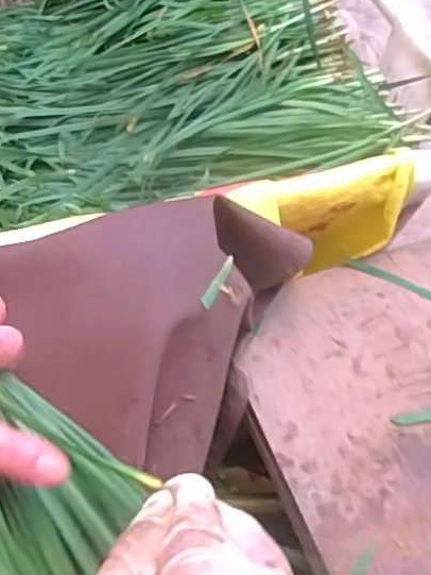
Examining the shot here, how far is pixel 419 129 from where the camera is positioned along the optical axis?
0.643m

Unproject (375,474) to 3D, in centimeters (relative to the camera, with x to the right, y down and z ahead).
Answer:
(10.7, 12.5, 53.4)

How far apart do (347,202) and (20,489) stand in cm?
33.9

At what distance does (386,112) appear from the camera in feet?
2.150

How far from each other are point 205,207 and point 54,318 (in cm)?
12.4

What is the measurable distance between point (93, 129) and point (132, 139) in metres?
0.042

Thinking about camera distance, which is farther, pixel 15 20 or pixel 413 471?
pixel 15 20

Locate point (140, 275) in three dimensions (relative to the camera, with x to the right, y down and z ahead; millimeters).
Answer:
(-47, -8, 421)

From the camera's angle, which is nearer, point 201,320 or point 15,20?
point 201,320

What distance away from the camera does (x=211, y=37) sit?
67.6cm

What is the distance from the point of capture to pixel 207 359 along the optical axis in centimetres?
43.8

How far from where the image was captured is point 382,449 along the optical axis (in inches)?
21.43

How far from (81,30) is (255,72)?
8.71 inches

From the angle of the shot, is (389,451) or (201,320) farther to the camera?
(389,451)

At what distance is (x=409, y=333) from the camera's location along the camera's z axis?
592 mm

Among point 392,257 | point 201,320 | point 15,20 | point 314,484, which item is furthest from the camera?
point 15,20

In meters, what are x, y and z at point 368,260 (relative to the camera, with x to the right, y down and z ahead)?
(0.130, -0.027, 0.616)

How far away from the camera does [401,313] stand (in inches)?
23.63

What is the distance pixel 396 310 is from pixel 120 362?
28.3cm

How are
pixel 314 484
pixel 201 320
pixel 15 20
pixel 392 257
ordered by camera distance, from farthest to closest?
pixel 15 20 > pixel 392 257 > pixel 314 484 > pixel 201 320

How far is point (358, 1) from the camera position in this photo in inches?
46.61

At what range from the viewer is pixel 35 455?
0.292 metres
